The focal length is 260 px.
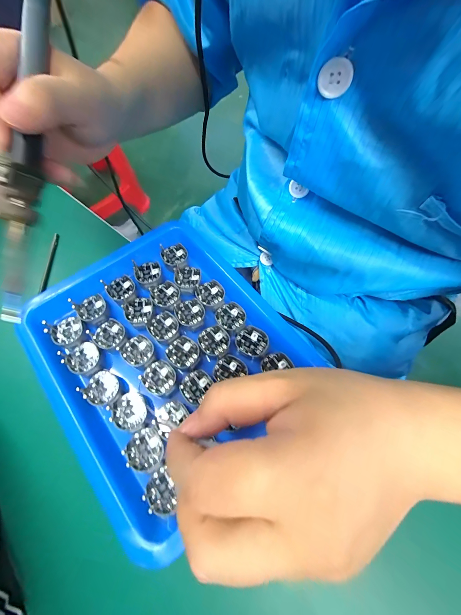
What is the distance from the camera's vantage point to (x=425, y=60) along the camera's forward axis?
12.4 centimetres

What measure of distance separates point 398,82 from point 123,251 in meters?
0.233

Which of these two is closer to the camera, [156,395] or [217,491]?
[217,491]

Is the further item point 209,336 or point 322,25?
point 209,336

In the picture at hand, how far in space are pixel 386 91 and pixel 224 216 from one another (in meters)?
0.274

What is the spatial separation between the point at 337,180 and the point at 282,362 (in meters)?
0.150

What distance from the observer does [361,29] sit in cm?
13.6

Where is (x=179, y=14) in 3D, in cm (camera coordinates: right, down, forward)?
(-5.0, -29.0, 25.8)

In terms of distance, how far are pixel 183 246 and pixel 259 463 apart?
214mm

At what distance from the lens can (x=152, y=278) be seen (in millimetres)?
253

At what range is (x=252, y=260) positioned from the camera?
0.358 m

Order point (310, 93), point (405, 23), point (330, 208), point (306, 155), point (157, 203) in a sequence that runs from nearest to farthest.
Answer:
point (405, 23)
point (310, 93)
point (306, 155)
point (330, 208)
point (157, 203)

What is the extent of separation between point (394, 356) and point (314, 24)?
0.987 feet

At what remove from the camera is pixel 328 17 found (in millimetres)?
142

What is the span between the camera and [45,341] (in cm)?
21.6

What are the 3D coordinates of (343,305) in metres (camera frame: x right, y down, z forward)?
(0.128, -0.002, 0.297)

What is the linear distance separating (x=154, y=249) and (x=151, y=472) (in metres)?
0.191

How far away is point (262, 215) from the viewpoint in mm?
258

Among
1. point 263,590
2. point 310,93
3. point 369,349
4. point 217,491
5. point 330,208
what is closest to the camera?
point 217,491

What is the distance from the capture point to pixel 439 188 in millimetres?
170

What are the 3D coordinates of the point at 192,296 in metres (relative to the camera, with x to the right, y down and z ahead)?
(-0.035, -0.010, 0.244)

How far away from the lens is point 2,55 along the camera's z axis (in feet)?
0.521

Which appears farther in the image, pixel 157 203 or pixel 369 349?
pixel 157 203
